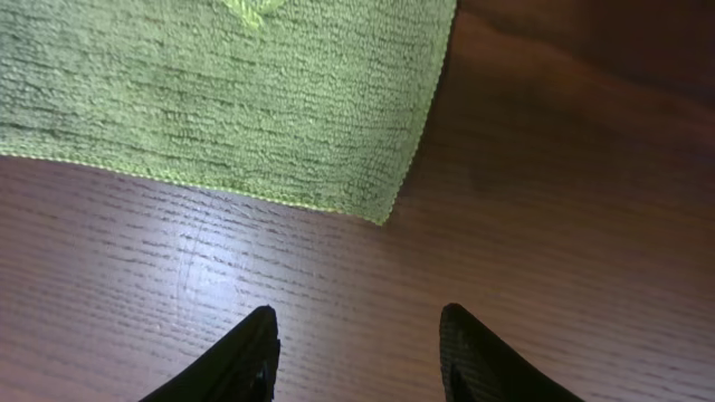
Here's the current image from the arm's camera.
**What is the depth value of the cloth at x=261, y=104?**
12.5 cm

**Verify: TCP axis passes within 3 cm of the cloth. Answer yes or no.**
no

